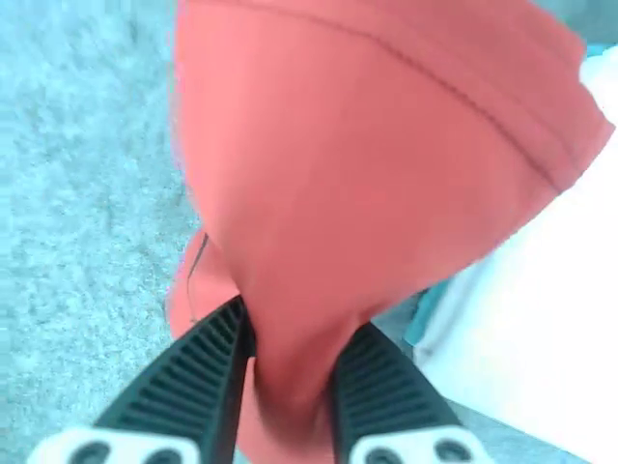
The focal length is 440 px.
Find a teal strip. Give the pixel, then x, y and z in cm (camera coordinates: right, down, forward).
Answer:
(425, 313), at (5.9, 4.2, 21.8)

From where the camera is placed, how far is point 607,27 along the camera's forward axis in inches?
8.25

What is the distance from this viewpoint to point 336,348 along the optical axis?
109mm

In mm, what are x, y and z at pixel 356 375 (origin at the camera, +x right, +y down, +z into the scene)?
(11, 32, 96)

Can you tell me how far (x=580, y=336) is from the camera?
0.613 feet

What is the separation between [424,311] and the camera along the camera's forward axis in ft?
0.718

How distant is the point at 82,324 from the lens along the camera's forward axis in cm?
26.4

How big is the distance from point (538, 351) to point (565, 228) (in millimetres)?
54

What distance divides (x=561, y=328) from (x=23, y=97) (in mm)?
290

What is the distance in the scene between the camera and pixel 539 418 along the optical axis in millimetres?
194

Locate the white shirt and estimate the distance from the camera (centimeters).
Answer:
(541, 320), 18.8 centimeters

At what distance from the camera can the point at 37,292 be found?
10.29 inches

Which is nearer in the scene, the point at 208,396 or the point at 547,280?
the point at 208,396

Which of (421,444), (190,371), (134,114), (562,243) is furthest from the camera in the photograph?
(134,114)

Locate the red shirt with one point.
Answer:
(367, 174)

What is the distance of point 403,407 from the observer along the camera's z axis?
0.086m

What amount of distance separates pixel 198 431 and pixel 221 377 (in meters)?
0.015

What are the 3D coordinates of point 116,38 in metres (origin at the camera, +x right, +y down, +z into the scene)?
(-0.098, -0.098, 0.228)

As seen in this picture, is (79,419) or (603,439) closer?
(603,439)

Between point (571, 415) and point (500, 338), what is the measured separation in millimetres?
47
